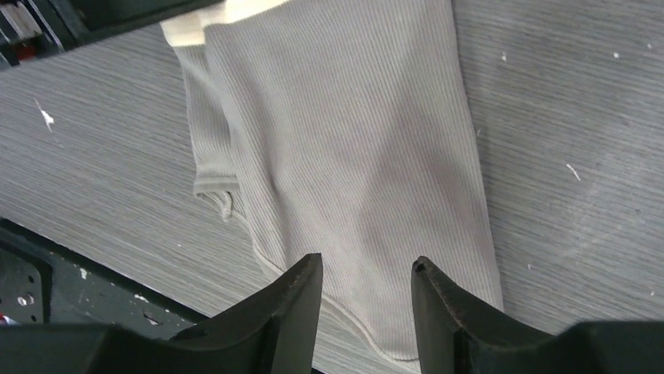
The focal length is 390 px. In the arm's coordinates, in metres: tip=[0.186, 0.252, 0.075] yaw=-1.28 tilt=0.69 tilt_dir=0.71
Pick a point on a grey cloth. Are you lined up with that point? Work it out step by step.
Grey cloth: at (333, 133)
Where the gripper would land, going straight down: (403, 222)
Offset right in the picture ≈ -0.039 m
Offset up in the picture ≈ 0.047 m
Picture right, in the arm's axes = (cos(yaw), sin(yaw)) = (cos(-1.28), sin(-1.28)) = (0.287, -0.958)
Picture up, in the arm's axes = (-sin(yaw), cos(yaw)) = (0.958, 0.287)
Move = offset right × picture right + offset up × picture up = -0.039 × (0.287, -0.958) + 0.047 × (0.958, 0.287) = (0.034, 0.051) m
Goal = tip + move = (0.186, 0.252) + (0.034, 0.051) = (0.220, 0.303) m
Distance to move = √(0.034² + 0.051²) = 0.061 m
Lined up (within 0.02 m)? 0.061 ≥ 0.02, so no
